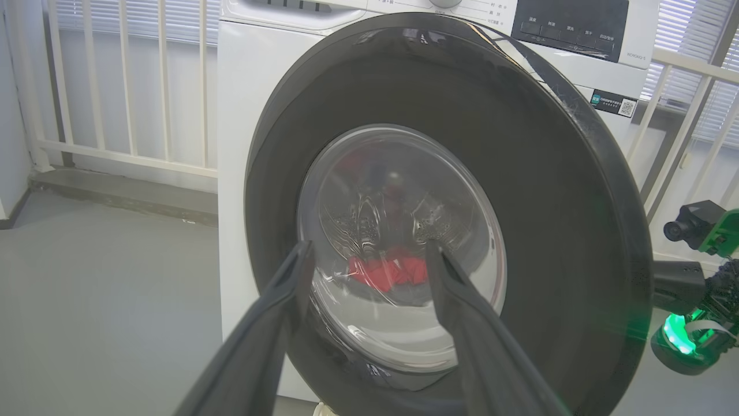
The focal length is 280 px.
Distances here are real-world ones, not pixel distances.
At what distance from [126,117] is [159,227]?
495mm

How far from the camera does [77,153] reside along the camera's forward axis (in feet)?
4.14

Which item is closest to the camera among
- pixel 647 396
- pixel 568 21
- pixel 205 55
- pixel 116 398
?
pixel 568 21

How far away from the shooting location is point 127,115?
1163 mm

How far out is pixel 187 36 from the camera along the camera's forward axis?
102.4 cm

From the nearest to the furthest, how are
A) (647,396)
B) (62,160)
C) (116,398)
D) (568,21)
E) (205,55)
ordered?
(568,21)
(116,398)
(647,396)
(205,55)
(62,160)

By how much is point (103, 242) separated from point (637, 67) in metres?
1.60

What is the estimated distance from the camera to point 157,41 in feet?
3.43

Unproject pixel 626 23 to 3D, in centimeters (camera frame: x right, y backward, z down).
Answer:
(33.9, -35.0, -23.3)

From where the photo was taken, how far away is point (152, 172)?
1329mm

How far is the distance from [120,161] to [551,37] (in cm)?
164.0

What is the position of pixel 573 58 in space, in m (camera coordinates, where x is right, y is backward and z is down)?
(0.270, -0.361, -0.187)

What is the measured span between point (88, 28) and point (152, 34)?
279 mm

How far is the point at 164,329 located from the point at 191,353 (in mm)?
126

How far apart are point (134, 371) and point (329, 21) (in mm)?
830

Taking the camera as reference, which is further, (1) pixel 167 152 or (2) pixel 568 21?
(1) pixel 167 152

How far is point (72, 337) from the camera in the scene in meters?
0.67

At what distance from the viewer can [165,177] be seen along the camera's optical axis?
133.3 centimetres

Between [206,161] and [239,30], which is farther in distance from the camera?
[206,161]

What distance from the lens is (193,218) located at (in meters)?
1.28

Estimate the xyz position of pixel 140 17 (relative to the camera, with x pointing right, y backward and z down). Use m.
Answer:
(-0.864, -1.014, -0.694)

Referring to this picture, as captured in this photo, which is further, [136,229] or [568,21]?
[136,229]

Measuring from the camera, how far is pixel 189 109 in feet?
3.75
